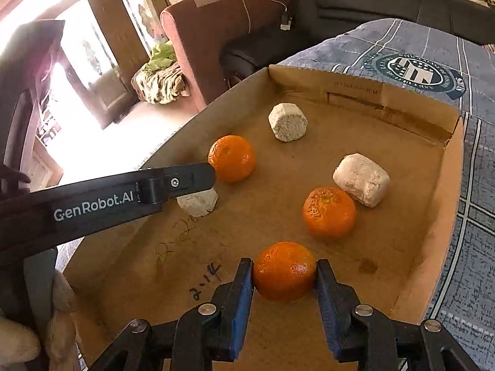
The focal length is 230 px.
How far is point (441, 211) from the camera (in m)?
0.117
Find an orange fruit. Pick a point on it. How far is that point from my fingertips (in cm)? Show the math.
Where the fingertips would meet: at (283, 269), depth ≈ 12.9 cm
Orange fruit: at (284, 268), depth ≈ 10.5 cm
Forward = object depth - fingertip depth = 10.5 - 12.9 = -2.4 cm
Right of the fingertips ≈ 0.0 cm
Down from the fingertips ≈ -0.7 cm
Straight-line distance = √(forward² + right² + down²) = √((-2.4)² + 0.0² + (-0.7)²) = 2.5 cm
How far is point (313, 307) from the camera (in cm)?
11.9
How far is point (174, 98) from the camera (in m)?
1.521
